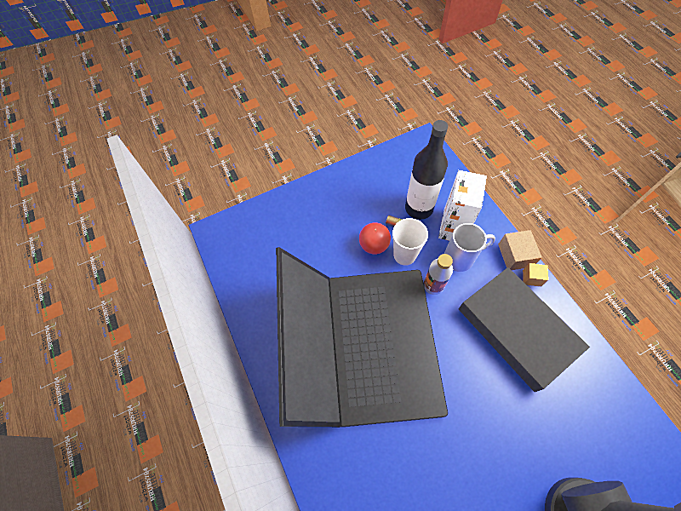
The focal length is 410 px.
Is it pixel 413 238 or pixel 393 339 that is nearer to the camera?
pixel 393 339

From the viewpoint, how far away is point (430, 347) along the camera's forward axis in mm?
908

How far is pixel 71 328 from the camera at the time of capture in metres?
1.938

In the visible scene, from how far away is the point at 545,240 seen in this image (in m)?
2.056

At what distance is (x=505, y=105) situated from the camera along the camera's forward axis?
2.463 m

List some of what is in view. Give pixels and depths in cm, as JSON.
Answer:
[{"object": "bottle", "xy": [438, 274], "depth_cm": 88.1}, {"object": "box", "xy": [519, 249], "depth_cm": 95.9}]

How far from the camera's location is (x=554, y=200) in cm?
215.8

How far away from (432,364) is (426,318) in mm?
105

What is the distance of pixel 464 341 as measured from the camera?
92.3 centimetres

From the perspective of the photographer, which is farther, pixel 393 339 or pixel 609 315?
pixel 609 315

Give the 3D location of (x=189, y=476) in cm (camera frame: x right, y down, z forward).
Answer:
(-61.3, 89.6, 164.7)

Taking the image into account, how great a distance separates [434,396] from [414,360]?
0.273 feet

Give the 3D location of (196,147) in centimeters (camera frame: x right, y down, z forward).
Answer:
(-85.3, -63.6, 239.9)

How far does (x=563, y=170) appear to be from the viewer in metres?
2.239

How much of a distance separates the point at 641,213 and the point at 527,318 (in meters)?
1.710

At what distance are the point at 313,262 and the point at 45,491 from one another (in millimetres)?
1486

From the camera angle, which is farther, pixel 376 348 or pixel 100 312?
pixel 100 312

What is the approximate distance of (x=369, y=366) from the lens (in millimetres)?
894
